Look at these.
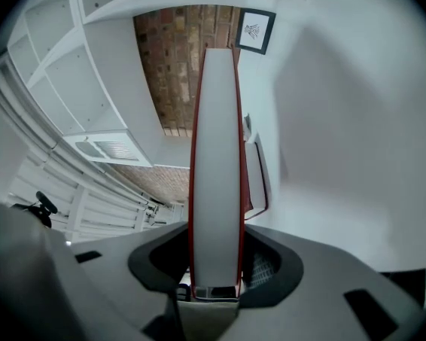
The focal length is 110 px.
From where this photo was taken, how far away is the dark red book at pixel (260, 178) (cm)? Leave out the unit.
28.7
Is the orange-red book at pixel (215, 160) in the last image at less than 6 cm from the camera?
No.
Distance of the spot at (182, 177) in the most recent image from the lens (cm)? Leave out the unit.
160.5
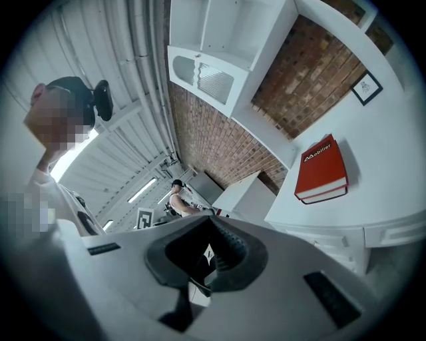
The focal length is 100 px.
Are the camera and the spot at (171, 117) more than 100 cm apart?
Yes.
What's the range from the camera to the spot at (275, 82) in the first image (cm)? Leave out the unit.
22.5
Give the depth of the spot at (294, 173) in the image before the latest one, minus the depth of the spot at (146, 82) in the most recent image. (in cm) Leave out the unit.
-78.5
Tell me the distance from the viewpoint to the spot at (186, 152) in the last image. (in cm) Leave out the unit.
280.1
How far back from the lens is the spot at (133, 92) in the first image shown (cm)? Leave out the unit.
37.3
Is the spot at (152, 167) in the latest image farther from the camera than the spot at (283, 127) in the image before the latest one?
Yes.
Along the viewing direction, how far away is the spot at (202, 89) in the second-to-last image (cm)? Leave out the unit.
10.1
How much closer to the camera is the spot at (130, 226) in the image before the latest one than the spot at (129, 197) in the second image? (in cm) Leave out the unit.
41.9
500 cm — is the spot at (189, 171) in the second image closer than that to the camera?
Yes.
